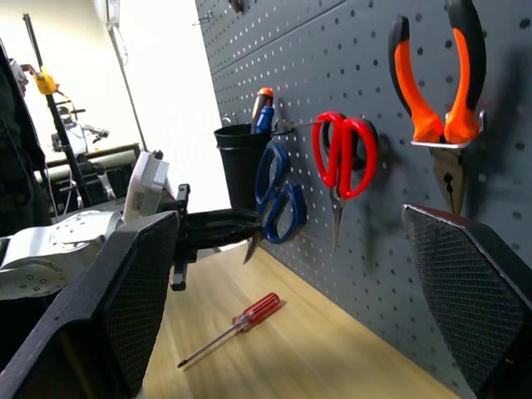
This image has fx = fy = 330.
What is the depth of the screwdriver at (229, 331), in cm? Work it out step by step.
True size ~ 18.1 cm
Edge pixels: (178, 367), (279, 297)
Size in the image = sqrt((279 - 178)**2 + (367 - 297)**2) = 123 px
Depth = focal length * true size / size in the image = 330 * 18.1 / 123 = 48.6 cm
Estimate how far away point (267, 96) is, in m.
0.464
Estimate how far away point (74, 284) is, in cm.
6.3
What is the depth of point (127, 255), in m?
0.070
